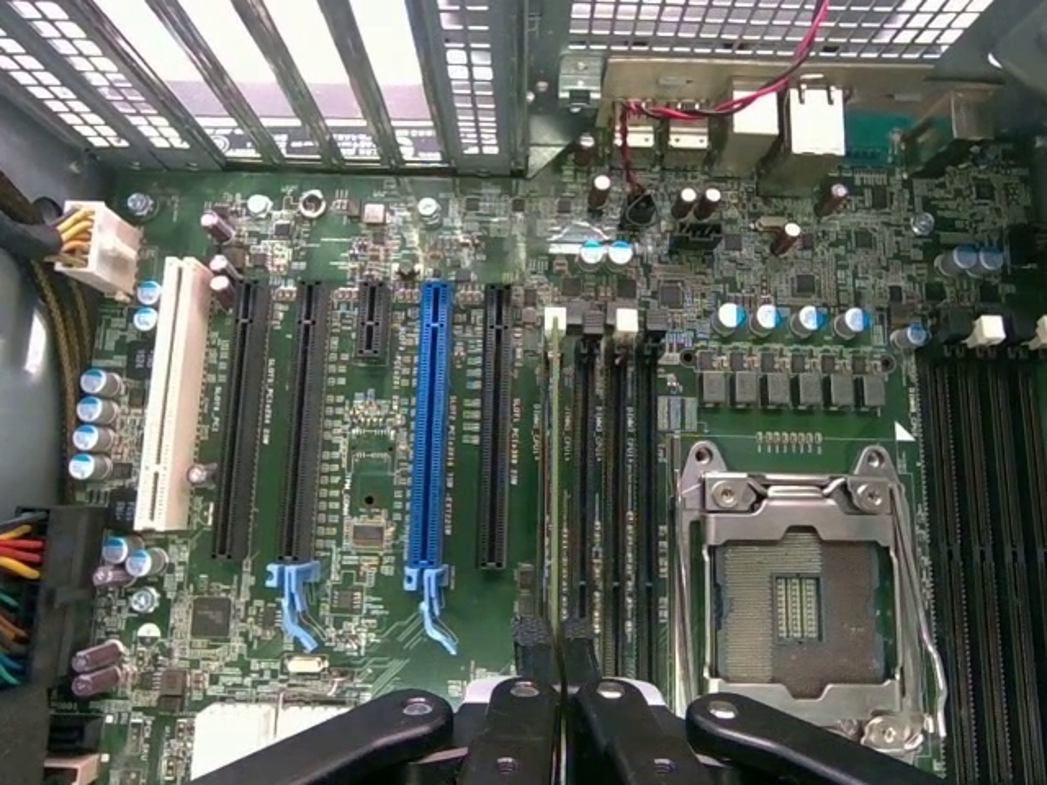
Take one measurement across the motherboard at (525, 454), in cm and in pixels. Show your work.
Physical span ≈ 27.0 cm
Endpoints: (101, 462), (922, 448)
Apparent span = √((922 − 101)² + (462 − 448)²) = 821 px
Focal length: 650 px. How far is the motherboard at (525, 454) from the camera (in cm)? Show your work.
Depth = focal length × physical span / apparent span = 650 × 27.0 / 821 = 21.4 cm
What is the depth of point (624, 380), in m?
0.21
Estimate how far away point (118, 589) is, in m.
0.20
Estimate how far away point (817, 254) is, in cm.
22.3
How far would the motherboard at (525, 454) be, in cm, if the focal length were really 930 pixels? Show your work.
Depth = focal length × physical span / apparent span = 930 × 27.0 / 821 = 30.6 cm
